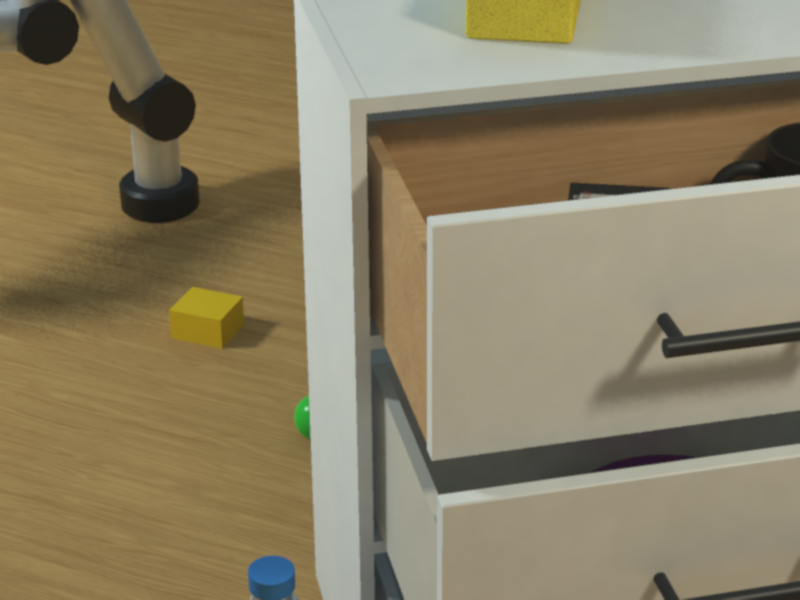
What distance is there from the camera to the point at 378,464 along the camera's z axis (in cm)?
118.7

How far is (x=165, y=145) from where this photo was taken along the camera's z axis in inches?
77.07

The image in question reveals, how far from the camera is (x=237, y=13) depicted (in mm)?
2546

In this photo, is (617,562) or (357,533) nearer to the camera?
(617,562)

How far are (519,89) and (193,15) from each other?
1.55 metres

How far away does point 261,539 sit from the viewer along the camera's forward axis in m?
1.49

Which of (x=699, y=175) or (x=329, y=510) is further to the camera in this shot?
(x=329, y=510)

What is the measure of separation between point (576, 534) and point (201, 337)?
2.622 ft

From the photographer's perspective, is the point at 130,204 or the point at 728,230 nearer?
the point at 728,230

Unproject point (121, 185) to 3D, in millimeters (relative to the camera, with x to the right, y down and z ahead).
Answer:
(-311, -128, 1991)

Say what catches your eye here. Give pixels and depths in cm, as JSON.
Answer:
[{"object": "block", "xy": [206, 317], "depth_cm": 173.9}]

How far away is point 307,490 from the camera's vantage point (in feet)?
5.07

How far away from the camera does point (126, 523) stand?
4.942ft

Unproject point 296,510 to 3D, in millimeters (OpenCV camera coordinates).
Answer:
(-88, 180, 1521)

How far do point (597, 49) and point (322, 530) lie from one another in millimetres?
466

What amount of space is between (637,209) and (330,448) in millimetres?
406

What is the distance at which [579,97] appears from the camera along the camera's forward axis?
128.5 cm

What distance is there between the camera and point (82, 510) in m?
1.52
